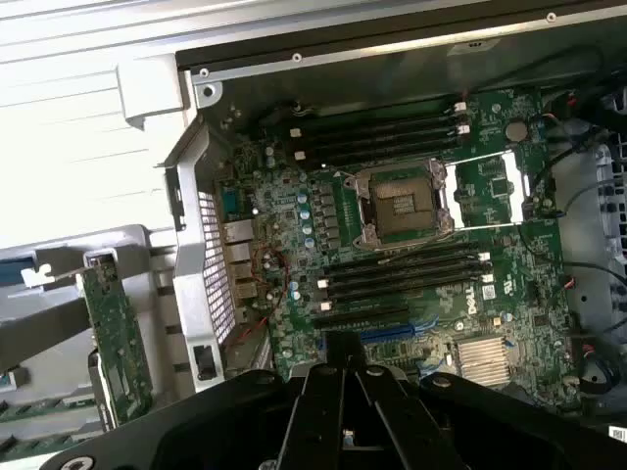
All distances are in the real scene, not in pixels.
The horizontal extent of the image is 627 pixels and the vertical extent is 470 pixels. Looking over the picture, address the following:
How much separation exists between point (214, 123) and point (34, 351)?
0.222 meters

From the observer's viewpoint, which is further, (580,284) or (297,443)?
(580,284)

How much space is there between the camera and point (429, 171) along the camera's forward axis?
35.2cm

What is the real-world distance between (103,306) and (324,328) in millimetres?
190

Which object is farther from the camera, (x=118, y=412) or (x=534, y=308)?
(x=534, y=308)

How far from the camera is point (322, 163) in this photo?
1.152ft

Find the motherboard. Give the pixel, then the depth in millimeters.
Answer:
(411, 284), 357 millimeters

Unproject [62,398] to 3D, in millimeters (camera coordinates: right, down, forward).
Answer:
(-244, 155, 371)

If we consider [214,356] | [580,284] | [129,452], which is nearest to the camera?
[129,452]

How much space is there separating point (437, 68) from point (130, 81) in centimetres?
20.2

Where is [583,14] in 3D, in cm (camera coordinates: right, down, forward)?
(14.7, -12.3, 20.8)

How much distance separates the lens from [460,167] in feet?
1.159

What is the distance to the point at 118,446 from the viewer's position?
2.98 inches

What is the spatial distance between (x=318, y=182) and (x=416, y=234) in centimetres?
10.2

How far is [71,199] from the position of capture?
37.7 centimetres

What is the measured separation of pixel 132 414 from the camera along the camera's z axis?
326 mm

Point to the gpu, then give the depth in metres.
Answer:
[116, 338], 0.321 metres

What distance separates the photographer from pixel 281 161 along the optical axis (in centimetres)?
35.4

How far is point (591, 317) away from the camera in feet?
1.224
